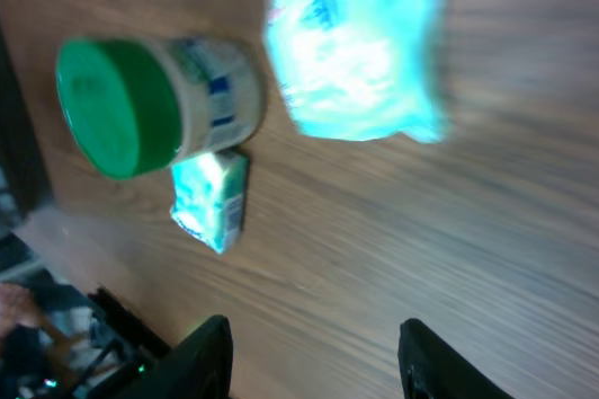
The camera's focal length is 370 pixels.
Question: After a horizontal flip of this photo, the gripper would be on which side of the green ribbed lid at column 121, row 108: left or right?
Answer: left

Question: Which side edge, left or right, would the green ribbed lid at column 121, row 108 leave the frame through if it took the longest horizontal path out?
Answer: right

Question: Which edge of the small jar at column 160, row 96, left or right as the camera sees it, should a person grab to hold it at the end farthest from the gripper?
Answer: left

